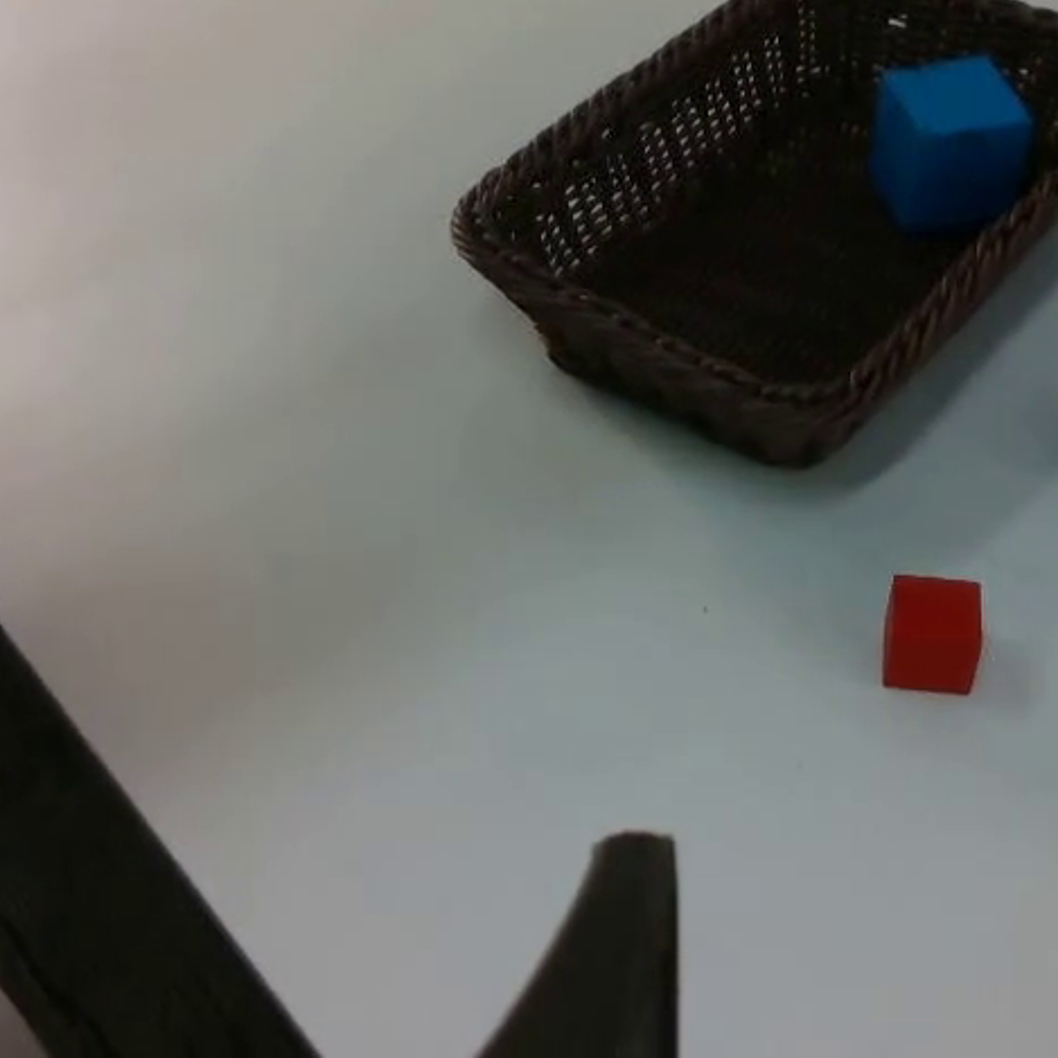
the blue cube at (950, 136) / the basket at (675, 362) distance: 0.184 m
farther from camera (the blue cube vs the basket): the blue cube
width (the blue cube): 0.070 m
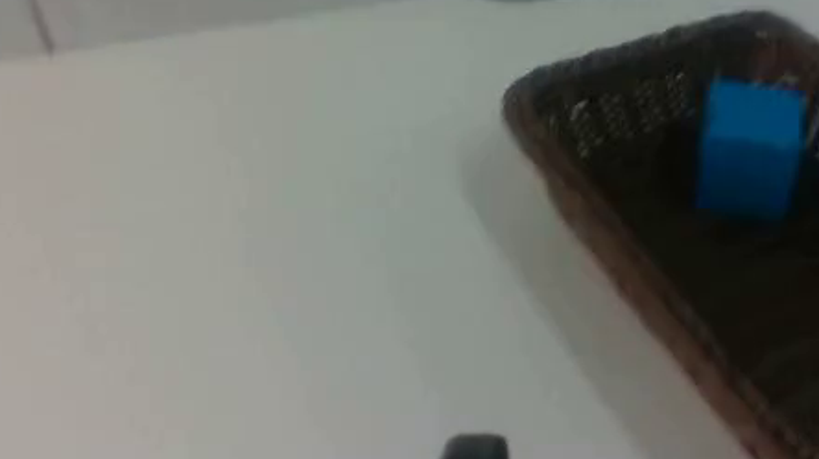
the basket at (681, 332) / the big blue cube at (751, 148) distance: 0.128 m
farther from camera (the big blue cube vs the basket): the big blue cube
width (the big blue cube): 0.053 m
